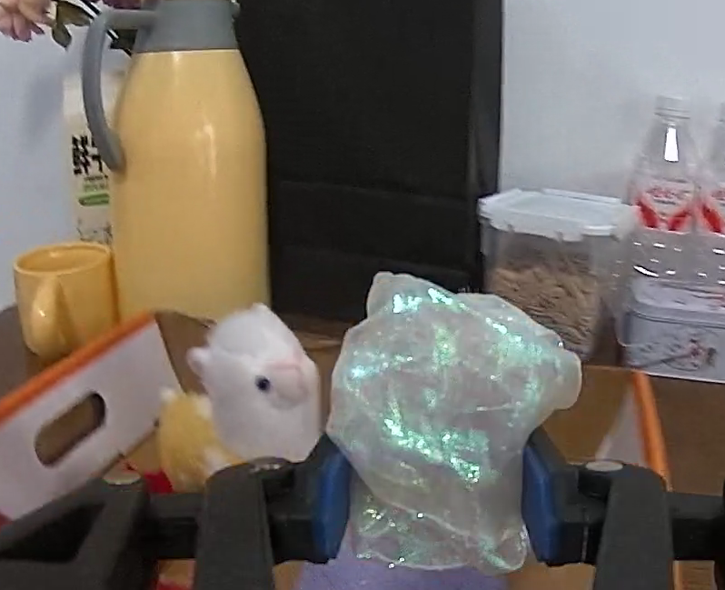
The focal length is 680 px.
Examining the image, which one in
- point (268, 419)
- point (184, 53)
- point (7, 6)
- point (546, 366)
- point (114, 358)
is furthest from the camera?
point (7, 6)

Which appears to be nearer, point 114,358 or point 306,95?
point 114,358

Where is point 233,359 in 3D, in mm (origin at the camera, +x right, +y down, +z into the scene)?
(-60, 30, 307)

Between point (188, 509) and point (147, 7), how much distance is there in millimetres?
504

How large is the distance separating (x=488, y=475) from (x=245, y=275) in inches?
18.30

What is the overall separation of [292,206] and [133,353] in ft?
0.835

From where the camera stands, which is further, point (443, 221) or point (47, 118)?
point (47, 118)

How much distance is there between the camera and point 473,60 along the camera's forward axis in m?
0.519

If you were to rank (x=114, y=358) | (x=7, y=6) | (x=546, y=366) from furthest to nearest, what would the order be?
1. (x=7, y=6)
2. (x=114, y=358)
3. (x=546, y=366)

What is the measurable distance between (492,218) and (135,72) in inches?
12.40

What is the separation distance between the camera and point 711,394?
1.590 ft

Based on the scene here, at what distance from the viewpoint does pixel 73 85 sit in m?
0.629

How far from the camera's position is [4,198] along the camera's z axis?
3.172 ft

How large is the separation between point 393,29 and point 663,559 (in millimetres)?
546

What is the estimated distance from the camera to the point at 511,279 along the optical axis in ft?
1.812

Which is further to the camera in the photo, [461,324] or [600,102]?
[600,102]

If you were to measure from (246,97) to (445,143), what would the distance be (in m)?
0.170

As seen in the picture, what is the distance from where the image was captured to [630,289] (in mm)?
545

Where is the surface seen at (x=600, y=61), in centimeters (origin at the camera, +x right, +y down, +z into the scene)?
(22.3, -22.2, 58.6)

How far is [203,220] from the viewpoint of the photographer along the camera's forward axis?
528mm

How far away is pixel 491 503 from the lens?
4.73 inches

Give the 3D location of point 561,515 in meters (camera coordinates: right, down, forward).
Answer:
(0.029, 0.034, 0.095)

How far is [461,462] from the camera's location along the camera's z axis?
4.72 inches
